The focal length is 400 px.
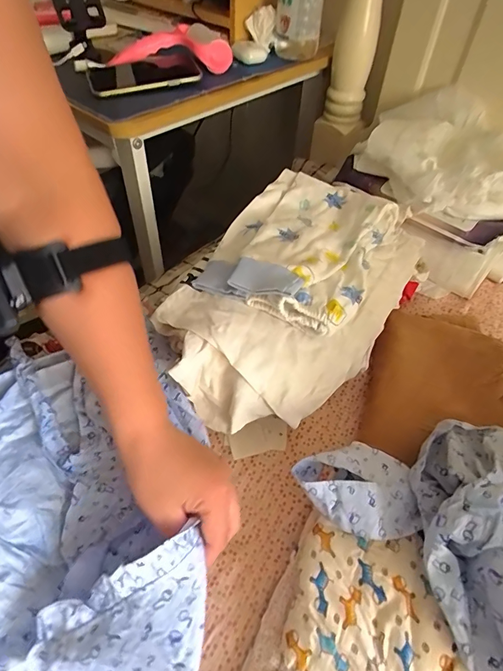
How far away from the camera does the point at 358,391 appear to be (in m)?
0.475

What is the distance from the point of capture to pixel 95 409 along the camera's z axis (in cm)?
39.1

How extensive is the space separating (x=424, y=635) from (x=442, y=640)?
12 mm

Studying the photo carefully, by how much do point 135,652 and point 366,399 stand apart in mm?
320

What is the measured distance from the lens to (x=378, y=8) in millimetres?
578

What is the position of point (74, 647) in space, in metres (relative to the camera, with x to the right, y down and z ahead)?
(-0.125, 0.220, 0.282)

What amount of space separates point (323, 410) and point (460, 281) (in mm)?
274

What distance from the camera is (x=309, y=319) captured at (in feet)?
1.253

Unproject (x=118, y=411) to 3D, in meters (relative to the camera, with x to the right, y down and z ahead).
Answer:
(-0.101, 0.057, 0.299)

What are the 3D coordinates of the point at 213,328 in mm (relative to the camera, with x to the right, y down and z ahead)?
(-36, -6, 376)

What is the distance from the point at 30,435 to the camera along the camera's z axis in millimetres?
382

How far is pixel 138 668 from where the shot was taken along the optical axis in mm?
269

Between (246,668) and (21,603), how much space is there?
191mm

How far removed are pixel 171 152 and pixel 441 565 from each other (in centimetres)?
84.0

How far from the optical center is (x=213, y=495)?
0.298 m

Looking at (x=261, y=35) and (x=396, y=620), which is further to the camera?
(x=261, y=35)

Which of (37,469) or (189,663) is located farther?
(37,469)

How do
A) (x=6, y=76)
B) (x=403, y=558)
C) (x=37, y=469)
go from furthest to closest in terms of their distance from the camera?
(x=37, y=469)
(x=403, y=558)
(x=6, y=76)

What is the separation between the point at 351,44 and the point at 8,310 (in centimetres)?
63.7

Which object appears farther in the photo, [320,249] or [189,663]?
[320,249]

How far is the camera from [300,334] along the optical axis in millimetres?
404

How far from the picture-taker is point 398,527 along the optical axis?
32.3 centimetres

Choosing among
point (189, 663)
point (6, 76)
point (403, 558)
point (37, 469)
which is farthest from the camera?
point (37, 469)
